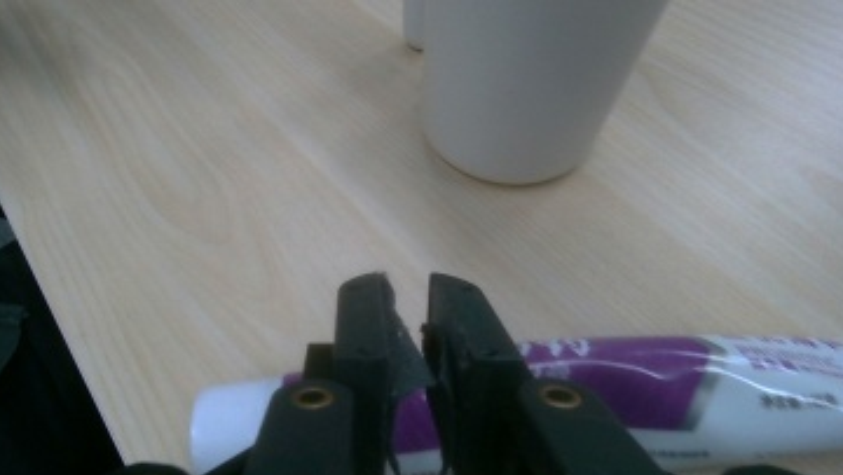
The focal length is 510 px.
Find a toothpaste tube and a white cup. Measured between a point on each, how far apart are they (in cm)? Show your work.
Toothpaste tube: at (722, 401), depth ~ 12.3 cm
White cup: at (528, 59), depth ~ 14.2 cm
Difference across the image ~ 10.0 cm
Depth difference = 14.2 - 12.3 = 1.9 cm
Distance = sqrt(difference across the image**2 + depth difference**2) = sqrt(10.0**2 + 1.9**2) = 10.2 cm
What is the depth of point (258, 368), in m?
0.164
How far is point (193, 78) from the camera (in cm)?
23.8
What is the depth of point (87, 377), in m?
0.165
